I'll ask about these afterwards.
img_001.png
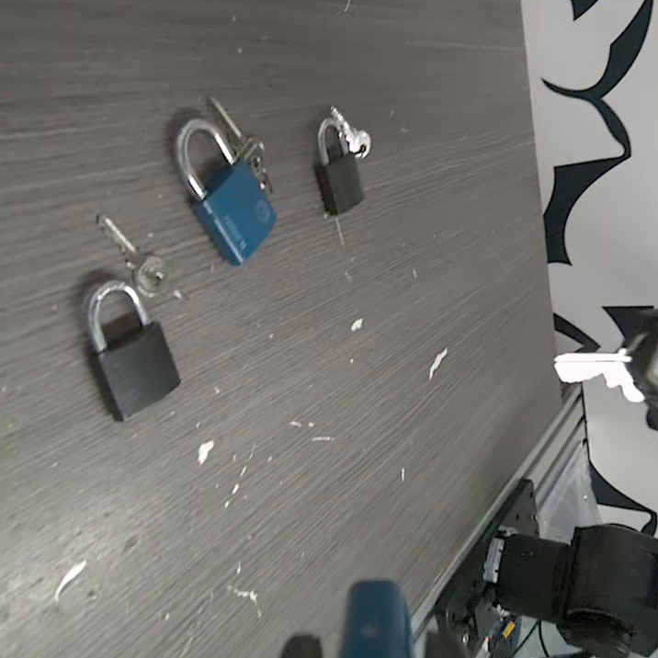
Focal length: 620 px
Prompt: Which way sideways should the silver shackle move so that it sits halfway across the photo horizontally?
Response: Right

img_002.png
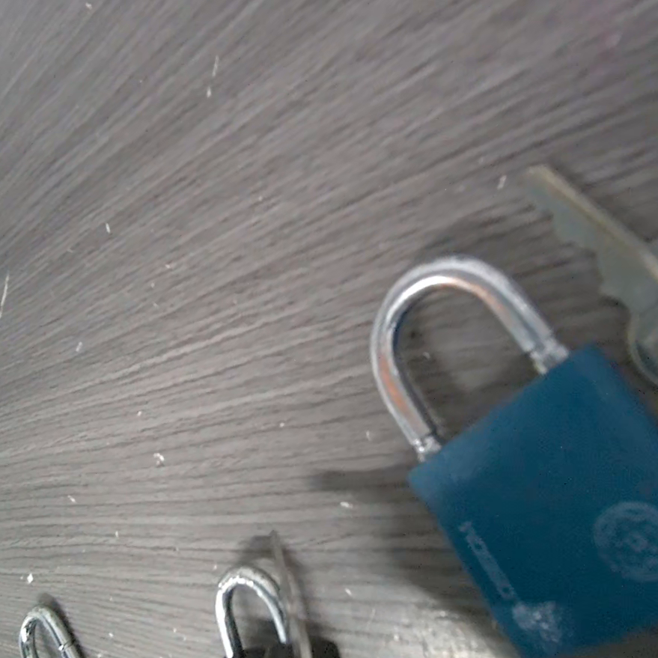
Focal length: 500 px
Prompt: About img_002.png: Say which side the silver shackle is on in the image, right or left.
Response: Right

